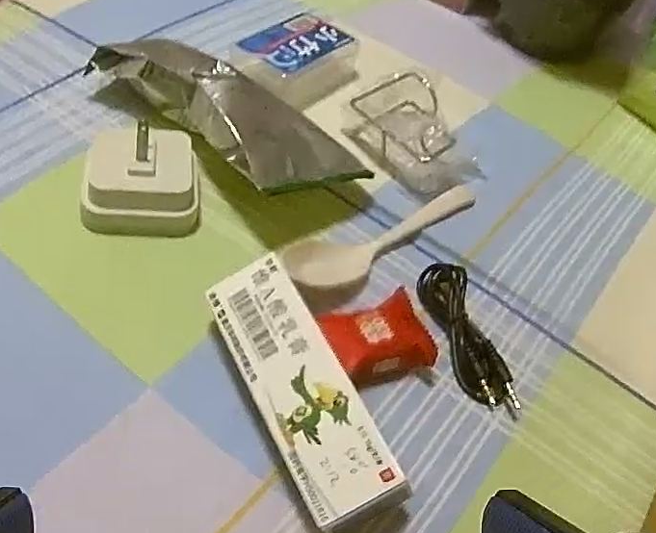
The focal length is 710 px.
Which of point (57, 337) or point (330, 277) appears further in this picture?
point (330, 277)

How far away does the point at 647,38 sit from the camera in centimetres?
52.7

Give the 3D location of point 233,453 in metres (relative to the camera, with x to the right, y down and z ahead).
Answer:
(-0.040, 0.081, 0.303)

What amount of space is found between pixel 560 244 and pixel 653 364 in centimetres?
9.6

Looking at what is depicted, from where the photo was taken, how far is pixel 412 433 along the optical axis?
1.081 ft

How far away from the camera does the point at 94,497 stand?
274mm

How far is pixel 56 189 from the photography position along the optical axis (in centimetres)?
39.0

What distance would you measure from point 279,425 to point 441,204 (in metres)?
0.199

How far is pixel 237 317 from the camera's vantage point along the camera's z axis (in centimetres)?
31.9

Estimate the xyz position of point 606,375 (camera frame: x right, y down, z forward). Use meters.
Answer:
(0.156, 0.058, 0.379)

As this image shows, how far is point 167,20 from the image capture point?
0.529 m

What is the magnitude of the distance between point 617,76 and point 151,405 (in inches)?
20.16

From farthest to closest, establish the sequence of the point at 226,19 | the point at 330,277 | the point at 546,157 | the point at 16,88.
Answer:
1. the point at 226,19
2. the point at 546,157
3. the point at 16,88
4. the point at 330,277

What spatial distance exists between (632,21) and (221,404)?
496 mm

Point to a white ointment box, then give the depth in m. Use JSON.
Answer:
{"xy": [304, 394], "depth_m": 0.292}

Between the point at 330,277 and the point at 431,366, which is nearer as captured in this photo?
the point at 431,366

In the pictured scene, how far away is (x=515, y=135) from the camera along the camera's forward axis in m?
0.510

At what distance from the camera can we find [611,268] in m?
0.436
